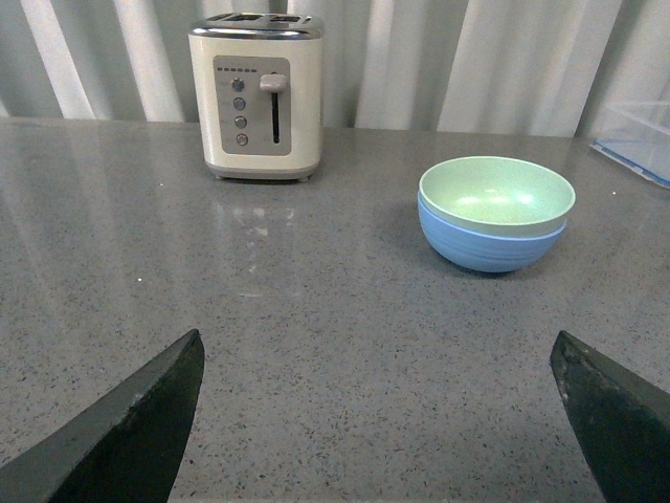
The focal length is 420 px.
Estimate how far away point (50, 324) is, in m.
0.312
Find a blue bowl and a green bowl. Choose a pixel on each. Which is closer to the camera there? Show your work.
Blue bowl: pixel (473, 250), depth ≈ 35.5 cm
Green bowl: pixel (496, 196), depth ≈ 44.3 cm
Comparison: 35.5 < 44.3
Closer: blue bowl
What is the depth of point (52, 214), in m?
0.461
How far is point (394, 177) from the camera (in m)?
0.580
